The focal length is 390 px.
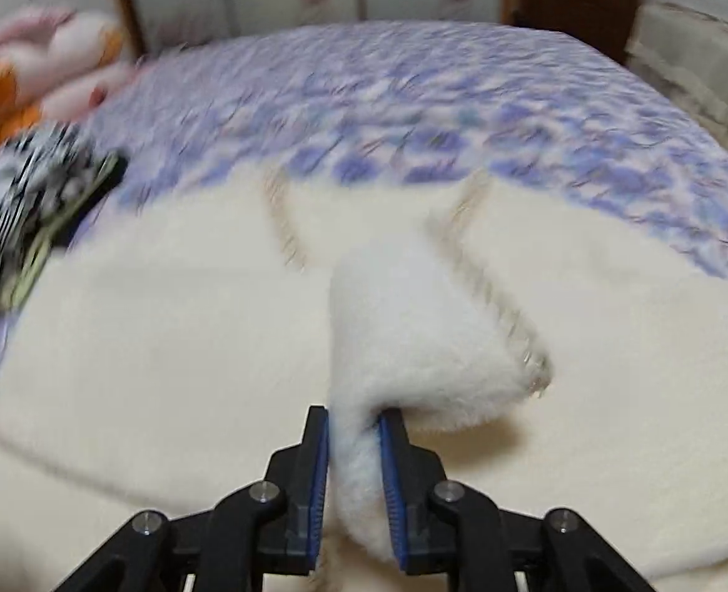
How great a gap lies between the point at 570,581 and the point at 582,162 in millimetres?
405

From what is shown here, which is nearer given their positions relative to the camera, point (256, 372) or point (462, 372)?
point (462, 372)

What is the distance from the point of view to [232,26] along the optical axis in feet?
5.384

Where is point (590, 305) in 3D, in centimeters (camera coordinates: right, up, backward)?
(14.7, -0.4, -21.7)

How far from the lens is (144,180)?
0.398 m

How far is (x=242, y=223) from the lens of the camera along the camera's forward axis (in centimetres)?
30.7

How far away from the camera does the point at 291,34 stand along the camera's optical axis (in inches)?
41.57

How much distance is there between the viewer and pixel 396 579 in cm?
13.0

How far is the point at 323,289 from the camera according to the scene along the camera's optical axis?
0.826 feet

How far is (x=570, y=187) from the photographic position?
31.8 centimetres

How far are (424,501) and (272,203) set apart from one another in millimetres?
292

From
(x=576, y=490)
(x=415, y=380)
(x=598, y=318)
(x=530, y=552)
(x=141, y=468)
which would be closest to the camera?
(x=530, y=552)

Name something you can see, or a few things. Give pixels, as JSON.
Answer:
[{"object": "pink plush toy", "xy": [37, 69]}]

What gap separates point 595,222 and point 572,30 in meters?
2.507

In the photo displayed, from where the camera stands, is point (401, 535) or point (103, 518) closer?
point (401, 535)

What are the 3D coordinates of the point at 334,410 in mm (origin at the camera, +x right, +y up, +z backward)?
(-9, -37, -119)

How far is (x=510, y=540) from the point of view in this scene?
0.205 ft

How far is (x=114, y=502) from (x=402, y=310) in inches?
7.36
